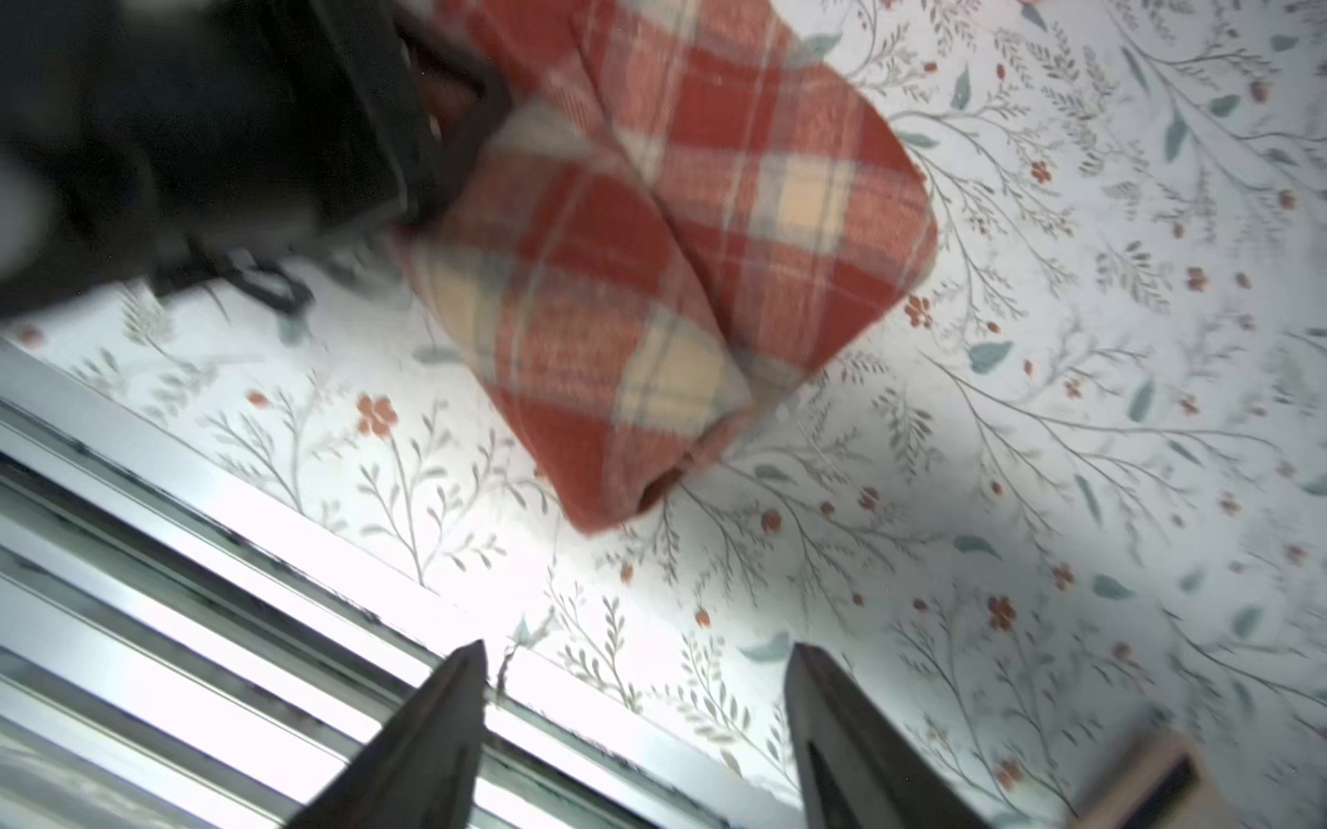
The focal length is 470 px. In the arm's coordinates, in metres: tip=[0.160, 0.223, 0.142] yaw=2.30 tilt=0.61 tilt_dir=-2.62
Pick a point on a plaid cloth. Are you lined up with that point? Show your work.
Plaid cloth: at (688, 226)
Going straight down, the gripper lands at: (611, 559)
Gap right in the picture ≈ 0.035 m
Gap up in the picture ≈ 0.156 m
Picture right, in the arm's axes = (cos(yaw), sin(yaw)) = (cos(2.30), sin(2.30)) = (-0.666, 0.746)
Picture up, in the arm's axes = (-sin(yaw), cos(yaw)) = (-0.746, -0.666)
Move = gap right × picture right + gap up × picture up = 0.035 × (-0.666, 0.746) + 0.156 × (-0.746, -0.666) = (-0.140, -0.078) m
New position = tip + move = (0.160, 0.223) + (-0.140, -0.078) = (0.020, 0.145) m
Distance to move = √((-0.140)² + (-0.078)²) = 0.160 m
Lined up (within 0.02 m)? 0.160 ≥ 0.02, so no
